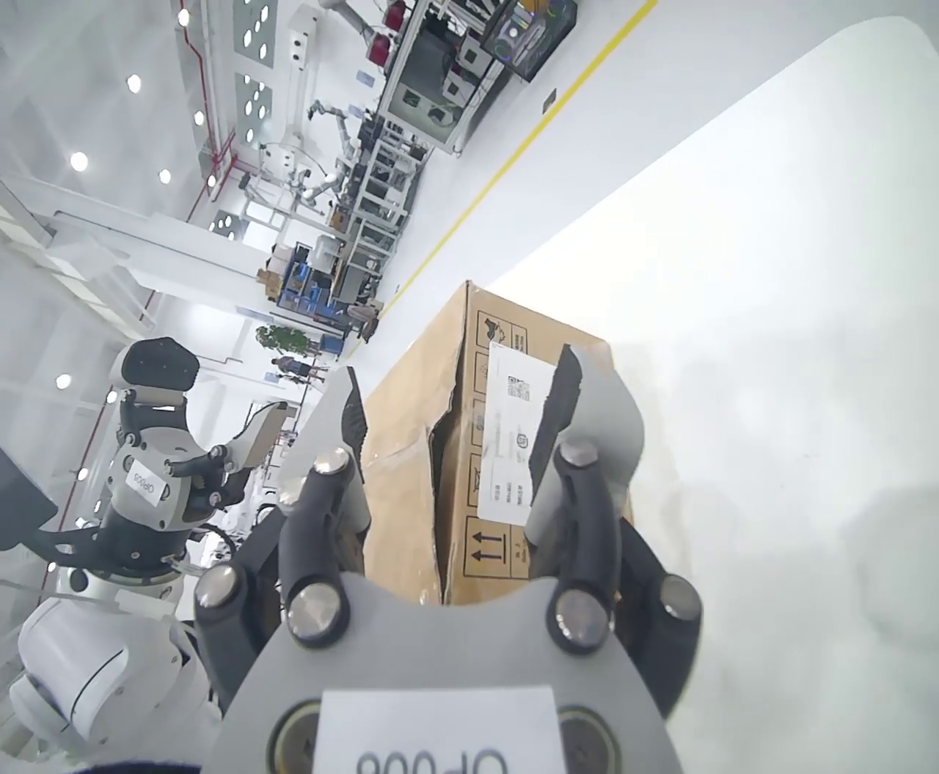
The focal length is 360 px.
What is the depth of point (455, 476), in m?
0.220
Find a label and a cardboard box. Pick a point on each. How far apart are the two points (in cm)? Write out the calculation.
Label: pixel (519, 380), depth ≈ 27.0 cm
Cardboard box: pixel (455, 568), depth ≈ 19.7 cm
Gap in the image plane ≈ 11.5 cm
Depth gap = 27.0 - 19.7 = 7.3 cm
Straight-line distance = √(gap in the image plane² + depth gap²) = √(11.5² + 7.3²) = 13.6 cm
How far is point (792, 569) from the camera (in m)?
0.174
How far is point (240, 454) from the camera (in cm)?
23.9
